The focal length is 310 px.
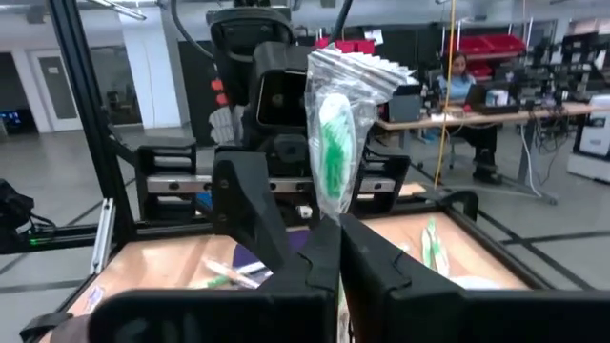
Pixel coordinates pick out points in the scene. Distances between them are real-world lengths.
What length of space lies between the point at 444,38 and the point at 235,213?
17.453 ft

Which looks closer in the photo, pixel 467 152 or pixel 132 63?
pixel 467 152

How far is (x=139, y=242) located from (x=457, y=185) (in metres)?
2.938

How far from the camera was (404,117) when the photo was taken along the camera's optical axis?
2.200m

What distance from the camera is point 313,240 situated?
80 millimetres

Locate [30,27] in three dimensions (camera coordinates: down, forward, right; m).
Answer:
(-2.117, 4.440, -4.025)

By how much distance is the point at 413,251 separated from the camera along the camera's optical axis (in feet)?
1.901

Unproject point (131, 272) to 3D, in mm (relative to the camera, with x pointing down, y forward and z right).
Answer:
(188, 572, -329)

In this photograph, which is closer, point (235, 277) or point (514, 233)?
point (235, 277)

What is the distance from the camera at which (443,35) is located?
4604 mm

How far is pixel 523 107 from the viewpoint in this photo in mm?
2364

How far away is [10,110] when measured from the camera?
4662mm

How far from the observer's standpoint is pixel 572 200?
257.1 centimetres

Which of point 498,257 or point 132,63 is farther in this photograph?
point 132,63

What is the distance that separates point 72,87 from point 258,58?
1.807 ft

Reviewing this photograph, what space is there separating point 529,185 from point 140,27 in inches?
215.21

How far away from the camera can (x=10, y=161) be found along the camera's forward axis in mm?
4422

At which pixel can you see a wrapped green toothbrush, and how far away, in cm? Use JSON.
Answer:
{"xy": [335, 143], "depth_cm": 11.7}
